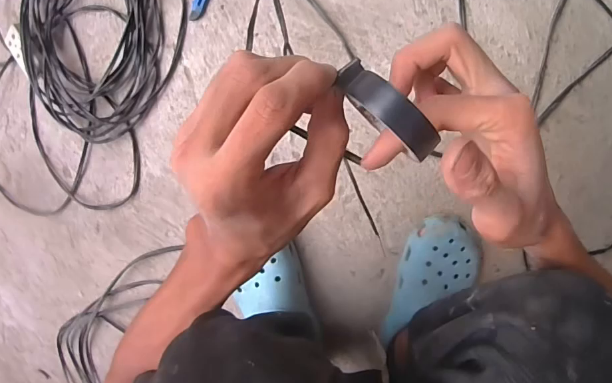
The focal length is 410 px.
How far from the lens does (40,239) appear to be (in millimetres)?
650

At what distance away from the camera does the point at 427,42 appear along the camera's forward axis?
0.198m

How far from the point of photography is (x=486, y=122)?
0.627 ft

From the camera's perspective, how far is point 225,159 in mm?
174

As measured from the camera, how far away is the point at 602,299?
0.174 m

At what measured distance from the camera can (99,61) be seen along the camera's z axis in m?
0.568

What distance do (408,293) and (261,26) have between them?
0.426 metres

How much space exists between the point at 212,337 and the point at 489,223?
148mm

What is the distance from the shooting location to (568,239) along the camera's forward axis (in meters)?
0.220

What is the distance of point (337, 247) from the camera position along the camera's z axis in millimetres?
609

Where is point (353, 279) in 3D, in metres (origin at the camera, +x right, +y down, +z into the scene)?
(0.071, 0.134, 0.615)

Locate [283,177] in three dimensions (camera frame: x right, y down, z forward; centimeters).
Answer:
(-1.2, -0.7, 20.9)

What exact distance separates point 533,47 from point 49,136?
31.13 inches

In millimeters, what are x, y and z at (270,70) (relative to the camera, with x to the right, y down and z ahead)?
(-17, -55, 183)

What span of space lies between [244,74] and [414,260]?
445mm

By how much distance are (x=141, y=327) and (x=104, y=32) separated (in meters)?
0.468

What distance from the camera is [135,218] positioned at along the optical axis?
62.4cm
